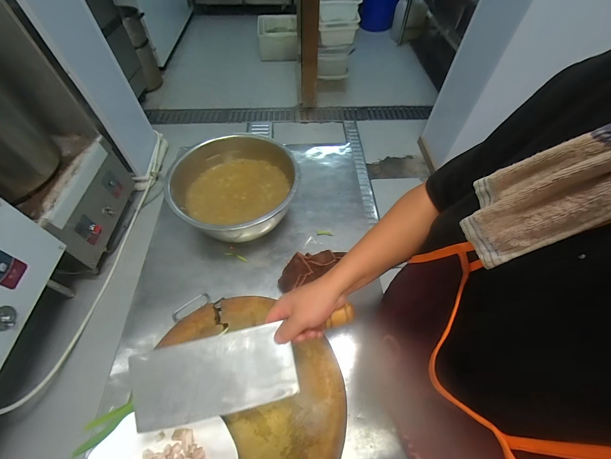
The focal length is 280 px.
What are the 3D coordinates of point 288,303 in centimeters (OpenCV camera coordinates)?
(-2.4, 10.8, 40.3)

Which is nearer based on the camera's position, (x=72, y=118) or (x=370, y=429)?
(x=370, y=429)

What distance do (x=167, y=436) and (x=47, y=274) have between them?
108.9cm

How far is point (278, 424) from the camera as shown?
1.507ft

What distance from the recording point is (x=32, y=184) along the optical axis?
1.280 metres

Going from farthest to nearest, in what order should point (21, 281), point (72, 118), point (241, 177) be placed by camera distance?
point (72, 118)
point (21, 281)
point (241, 177)

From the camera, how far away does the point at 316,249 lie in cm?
72.7

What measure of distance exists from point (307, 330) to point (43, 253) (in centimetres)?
126.8

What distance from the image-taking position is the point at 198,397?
398 millimetres

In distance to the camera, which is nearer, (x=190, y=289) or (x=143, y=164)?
(x=190, y=289)

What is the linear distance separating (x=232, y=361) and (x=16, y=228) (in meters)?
1.153

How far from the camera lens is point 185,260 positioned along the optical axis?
2.338 feet

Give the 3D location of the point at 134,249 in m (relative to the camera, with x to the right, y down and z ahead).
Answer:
(-1.028, 0.121, 1.662)

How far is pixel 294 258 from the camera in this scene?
2.162ft

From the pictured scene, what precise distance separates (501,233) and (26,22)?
82.06 inches

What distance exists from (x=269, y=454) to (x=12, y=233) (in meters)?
1.211

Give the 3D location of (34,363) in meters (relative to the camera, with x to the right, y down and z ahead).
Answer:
(-1.248, 0.616, 1.273)

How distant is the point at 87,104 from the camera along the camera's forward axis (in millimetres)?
1615

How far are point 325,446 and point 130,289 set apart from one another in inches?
61.71

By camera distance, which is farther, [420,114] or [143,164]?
[420,114]

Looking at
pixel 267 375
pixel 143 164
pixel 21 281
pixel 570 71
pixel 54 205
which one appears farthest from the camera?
pixel 143 164

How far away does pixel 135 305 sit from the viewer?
0.662 meters

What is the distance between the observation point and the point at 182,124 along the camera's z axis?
101.80 inches
